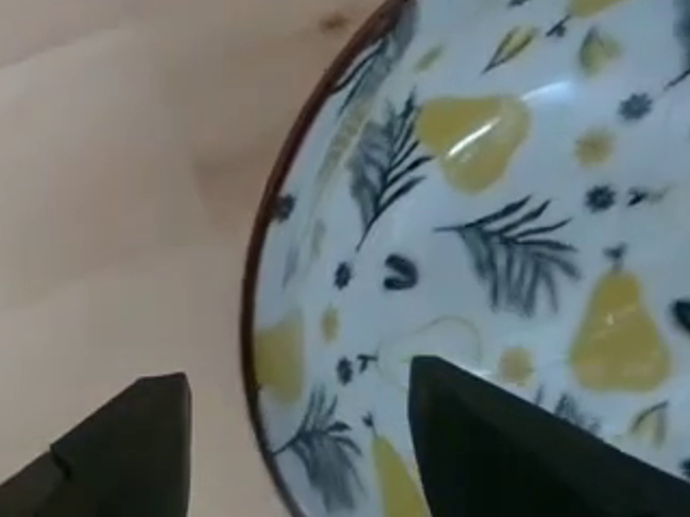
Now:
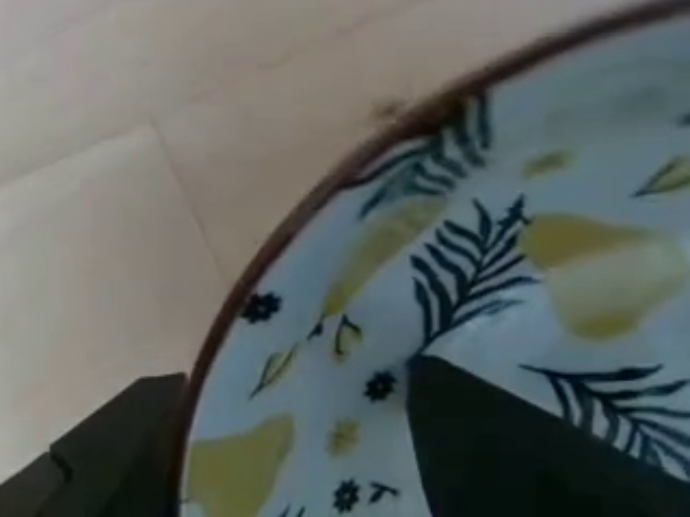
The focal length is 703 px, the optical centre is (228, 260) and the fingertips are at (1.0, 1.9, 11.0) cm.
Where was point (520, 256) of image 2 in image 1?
[417, 140]
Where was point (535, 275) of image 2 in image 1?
[430, 153]
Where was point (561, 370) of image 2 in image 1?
[463, 223]
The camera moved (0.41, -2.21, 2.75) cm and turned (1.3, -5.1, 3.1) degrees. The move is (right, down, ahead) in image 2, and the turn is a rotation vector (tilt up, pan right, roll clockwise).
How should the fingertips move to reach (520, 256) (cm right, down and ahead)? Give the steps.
Same point in image 1: (417, 140)
Lens distortion: small
With the camera's turn undone = (417, 140) rotated by (-1.3, 5.1, -3.1) degrees = (478, 141)
Disparity in y = 141 − 256 = -115 px
Pixels from centre = 141 − 260 = -119 px
Depth = (focal length × move down − pixels from centre × move ahead) / disparity = (703 × (-2.21) − (-119) × 2.75) / (-115) = (-1553.63 − (-327.25)) / (-115) = -1226.38 / (-115) = 10.7 cm
Right of the camera = (x − centre x) × depth / focal length = (520 − 228) × 10.7 / 703 = 4.4 cm
Down from the camera = (y − centre y) × depth / focal length = (256 − 260) × 10.7 / 703 = -0.1 cm
Offset = (right, down, depth) − fingertips = (4.4, -0.1, 10.7) − (1.0, 1.9, 11.0) = (3.4, -2.0, -0.3) cm
Is that point where the fingertips would close? no
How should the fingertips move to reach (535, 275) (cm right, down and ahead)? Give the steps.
Same point in image 1: (430, 153)
Lens distortion: small
With the camera's turn undone = (430, 153) rotated by (-1.3, 5.1, -3.1) degrees = (493, 154)
Disparity in y = 154 − 275 = -121 px
Pixels from centre = 154 − 260 = -106 px
Depth = (focal length × move down − pixels from centre × move ahead) / disparity = (703 × (-2.21) − (-106) × 2.75) / (-121) = (-1553.63 − (-291.5)) / (-121) = -1262.13 / (-121) = 10.4 cm
Right of the camera = (x − centre x) × depth / focal length = (535 − 228) × 10.4 / 703 = 4.5 cm
Down from the camera = (y − centre y) × depth / focal length = (275 − 260) × 10.4 / 703 = 0.2 cm
Offset = (right, down, depth) − fingertips = (4.5, 0.2, 10.4) − (1.0, 1.9, 11.0) = (3.5, -1.7, -0.6) cm
Is that point where the fingertips would close? maybe
